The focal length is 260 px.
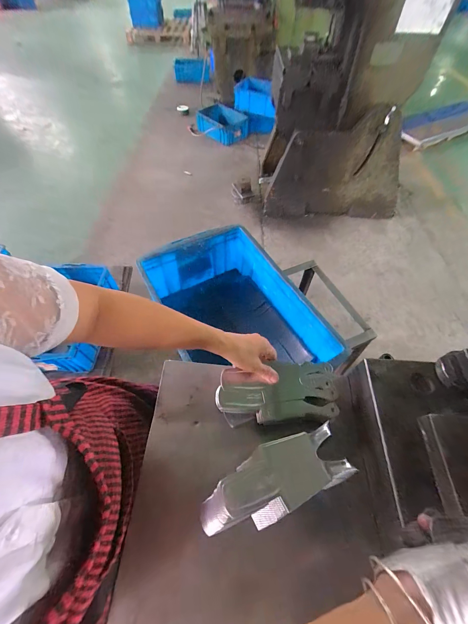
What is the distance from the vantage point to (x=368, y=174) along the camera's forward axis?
164.1 centimetres

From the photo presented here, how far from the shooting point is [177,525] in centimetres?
37.2

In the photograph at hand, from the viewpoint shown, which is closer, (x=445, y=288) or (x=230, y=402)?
(x=230, y=402)

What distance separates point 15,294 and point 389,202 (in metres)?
2.15

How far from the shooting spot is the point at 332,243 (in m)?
1.66

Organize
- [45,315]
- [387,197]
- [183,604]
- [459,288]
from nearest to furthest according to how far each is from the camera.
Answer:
[45,315], [183,604], [459,288], [387,197]

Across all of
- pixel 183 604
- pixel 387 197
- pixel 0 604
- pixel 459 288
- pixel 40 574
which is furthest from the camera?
pixel 387 197

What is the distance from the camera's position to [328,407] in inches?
16.50

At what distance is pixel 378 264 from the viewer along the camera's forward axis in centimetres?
162.5

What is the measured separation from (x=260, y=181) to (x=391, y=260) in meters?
1.05

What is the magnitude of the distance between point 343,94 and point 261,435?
71.19 inches

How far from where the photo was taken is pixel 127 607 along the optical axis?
0.32m

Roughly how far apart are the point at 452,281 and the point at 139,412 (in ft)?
5.96

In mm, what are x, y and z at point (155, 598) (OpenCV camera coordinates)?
(-99, 360, 326)

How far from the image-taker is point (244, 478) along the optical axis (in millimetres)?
342

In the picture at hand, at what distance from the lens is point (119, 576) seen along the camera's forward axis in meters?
0.34

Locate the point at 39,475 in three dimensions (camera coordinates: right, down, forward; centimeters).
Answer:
(-15.3, 12.8, 20.4)

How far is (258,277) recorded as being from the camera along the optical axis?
756 mm

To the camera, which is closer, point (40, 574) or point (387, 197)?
point (40, 574)

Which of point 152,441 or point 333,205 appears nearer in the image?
point 152,441

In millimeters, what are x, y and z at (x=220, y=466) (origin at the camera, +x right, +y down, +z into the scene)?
(-21, 243, 409)

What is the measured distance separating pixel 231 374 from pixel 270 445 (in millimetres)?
129

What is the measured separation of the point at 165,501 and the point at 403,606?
30.2cm
